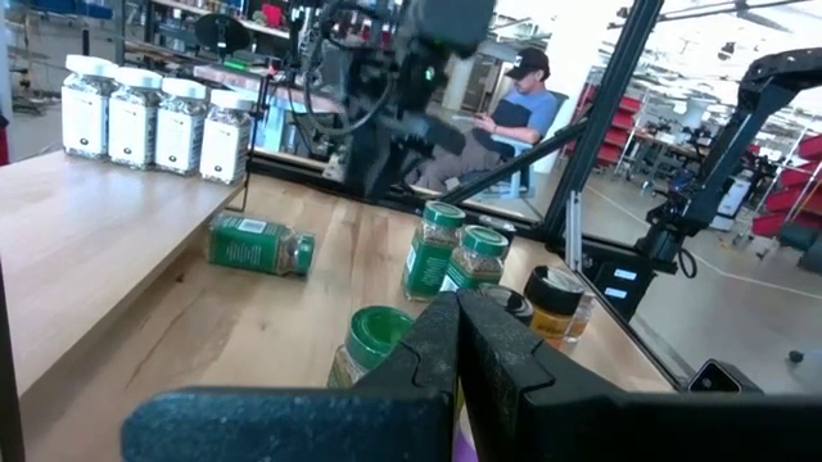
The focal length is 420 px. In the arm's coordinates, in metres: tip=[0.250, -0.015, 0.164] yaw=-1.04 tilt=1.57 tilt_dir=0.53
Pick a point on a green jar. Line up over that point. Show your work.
Green jar: pixel (475, 265)
Where the gripper would land: below the picture
Error right in the picture ≈ 0.072 m
Error up in the picture ≈ 0.267 m
Picture right, in the arm's axes = (cos(yaw), sin(yaw)) = (cos(-1.04), sin(-1.04)) = (0.506, -0.862)
Picture up, in the arm's axes = (-sin(yaw), cos(yaw)) = (0.862, 0.506)
Move = error right · picture right + error up · picture up = 0.072 · (0.506, -0.862) + 0.267 · (0.862, 0.506) = (0.267, 0.073) m
Goal = tip + move = (0.250, -0.015) + (0.267, 0.073) = (0.517, 0.058) m
Distance to move = √(0.267² + 0.073²) = 0.277 m
Already lined up (within 0.02 m)? 0.277 ≥ 0.02, so no
